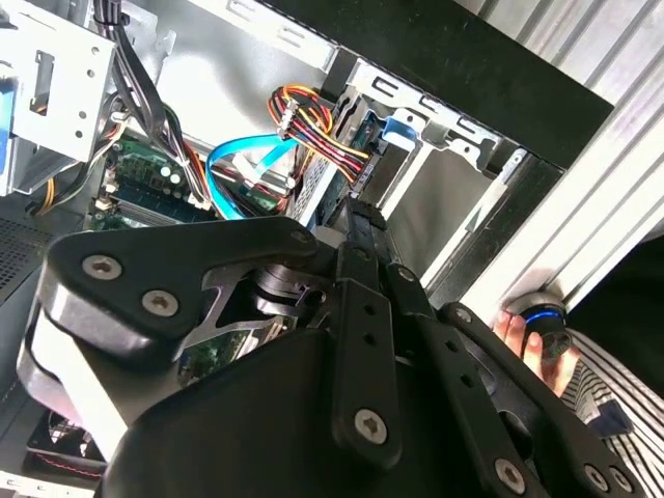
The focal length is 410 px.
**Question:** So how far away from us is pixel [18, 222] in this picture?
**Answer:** 0.340 m

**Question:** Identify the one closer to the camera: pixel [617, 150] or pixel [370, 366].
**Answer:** pixel [370, 366]

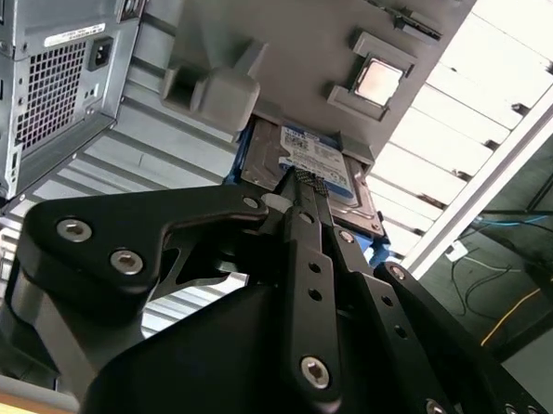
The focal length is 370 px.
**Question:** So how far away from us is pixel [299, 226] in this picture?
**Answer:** 0.114 m

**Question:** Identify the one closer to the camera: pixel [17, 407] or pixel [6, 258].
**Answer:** pixel [6, 258]

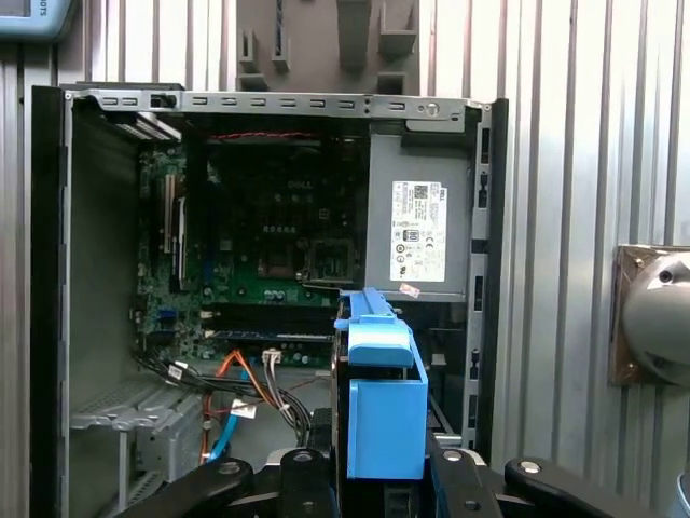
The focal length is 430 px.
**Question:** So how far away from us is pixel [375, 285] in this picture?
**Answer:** 0.336 m

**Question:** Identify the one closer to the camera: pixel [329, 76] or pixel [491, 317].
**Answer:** pixel [491, 317]

